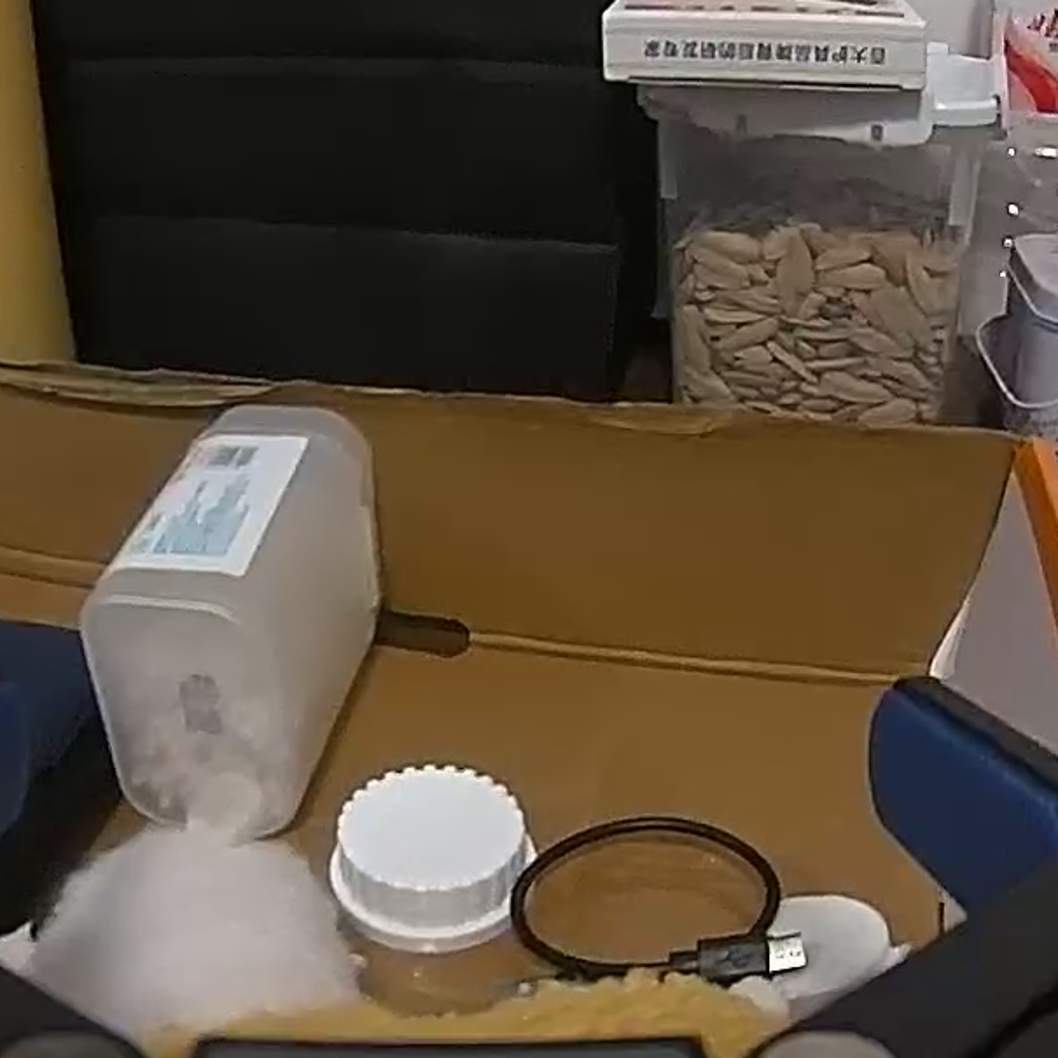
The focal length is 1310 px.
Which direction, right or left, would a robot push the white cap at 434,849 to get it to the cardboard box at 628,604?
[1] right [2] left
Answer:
1
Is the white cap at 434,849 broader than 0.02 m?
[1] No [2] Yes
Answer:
2
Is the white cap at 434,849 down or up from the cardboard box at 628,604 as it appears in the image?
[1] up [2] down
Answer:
2
